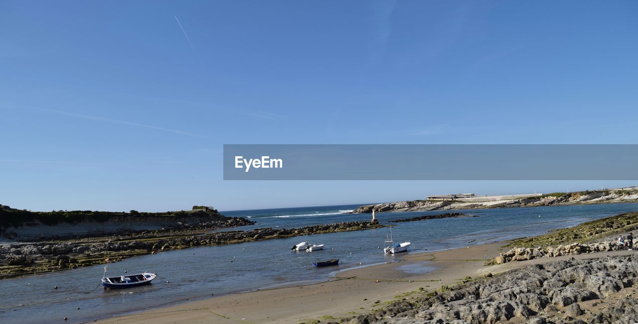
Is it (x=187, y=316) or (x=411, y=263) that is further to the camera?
(x=411, y=263)

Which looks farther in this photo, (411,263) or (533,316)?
(411,263)

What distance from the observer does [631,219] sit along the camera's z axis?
44.7 metres

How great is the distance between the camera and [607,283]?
497 inches

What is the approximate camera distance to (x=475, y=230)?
192ft

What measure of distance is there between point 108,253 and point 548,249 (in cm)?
4530

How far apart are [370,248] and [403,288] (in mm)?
23587

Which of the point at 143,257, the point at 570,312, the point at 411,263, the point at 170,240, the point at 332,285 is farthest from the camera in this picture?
the point at 170,240

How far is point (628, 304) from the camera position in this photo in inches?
416

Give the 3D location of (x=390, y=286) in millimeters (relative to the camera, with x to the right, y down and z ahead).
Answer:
(3992, 6975, 21234)

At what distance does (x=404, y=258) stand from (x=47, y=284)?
28.1 metres

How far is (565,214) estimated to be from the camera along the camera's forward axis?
260 feet

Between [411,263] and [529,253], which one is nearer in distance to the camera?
[529,253]

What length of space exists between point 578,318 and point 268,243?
46.8 m

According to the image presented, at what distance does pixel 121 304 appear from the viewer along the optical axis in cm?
2127

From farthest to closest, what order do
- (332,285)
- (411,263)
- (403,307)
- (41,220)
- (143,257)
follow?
1. (41,220)
2. (143,257)
3. (411,263)
4. (332,285)
5. (403,307)

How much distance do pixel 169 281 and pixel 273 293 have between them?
1077 centimetres

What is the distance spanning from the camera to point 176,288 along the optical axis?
2528 centimetres

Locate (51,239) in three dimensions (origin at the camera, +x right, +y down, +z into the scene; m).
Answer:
(-46.36, 13.45, 65.38)

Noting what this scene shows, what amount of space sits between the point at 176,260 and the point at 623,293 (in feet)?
123

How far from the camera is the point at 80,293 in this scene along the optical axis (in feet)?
80.5

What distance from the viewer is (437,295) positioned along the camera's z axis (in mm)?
14531

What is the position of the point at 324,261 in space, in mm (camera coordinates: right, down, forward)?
(507, 8778, 33438)
